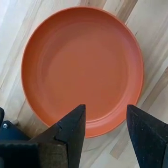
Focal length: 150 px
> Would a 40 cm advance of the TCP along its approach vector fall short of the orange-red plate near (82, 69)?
no
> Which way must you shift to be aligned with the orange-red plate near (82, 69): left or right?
Easy: left.
